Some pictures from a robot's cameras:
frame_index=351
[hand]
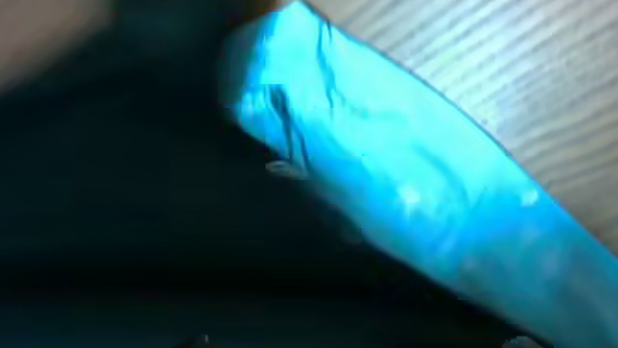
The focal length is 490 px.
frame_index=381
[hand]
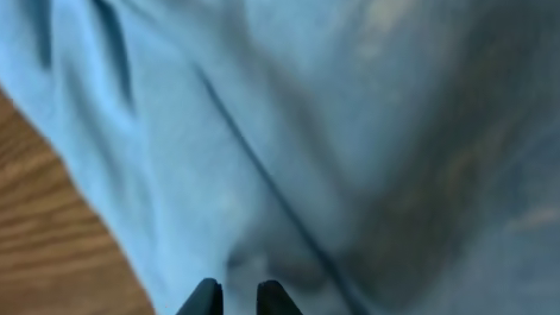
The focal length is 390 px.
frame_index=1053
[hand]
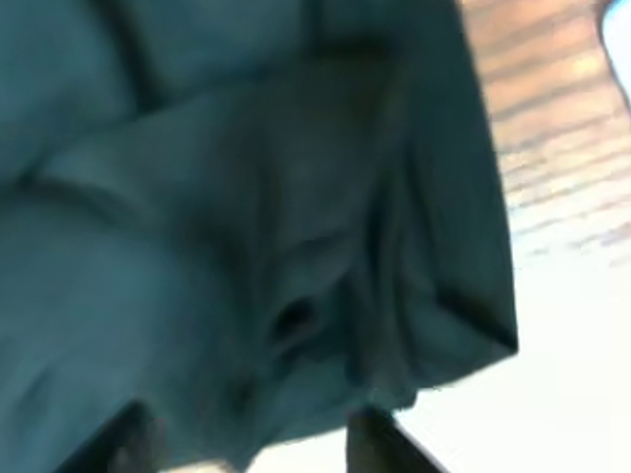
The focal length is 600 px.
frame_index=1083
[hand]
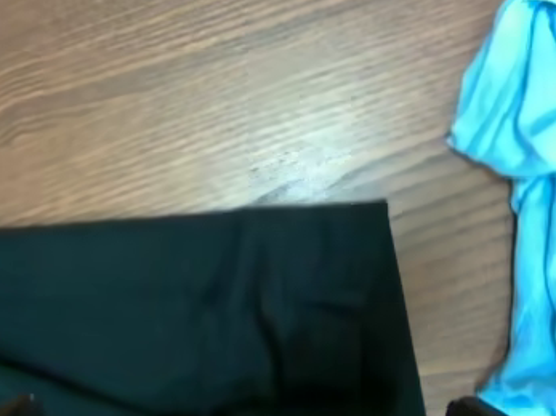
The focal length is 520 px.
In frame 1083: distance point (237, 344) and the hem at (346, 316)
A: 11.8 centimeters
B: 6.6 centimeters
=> B
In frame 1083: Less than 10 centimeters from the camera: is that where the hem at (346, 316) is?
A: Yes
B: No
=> B
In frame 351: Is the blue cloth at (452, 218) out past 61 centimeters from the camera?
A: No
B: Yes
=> A
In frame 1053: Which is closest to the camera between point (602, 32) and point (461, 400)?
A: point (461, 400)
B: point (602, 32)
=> B
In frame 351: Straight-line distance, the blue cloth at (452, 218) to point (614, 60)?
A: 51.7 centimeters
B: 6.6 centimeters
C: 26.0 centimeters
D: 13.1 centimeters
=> D
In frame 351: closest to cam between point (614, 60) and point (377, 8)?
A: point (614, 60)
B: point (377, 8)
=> A
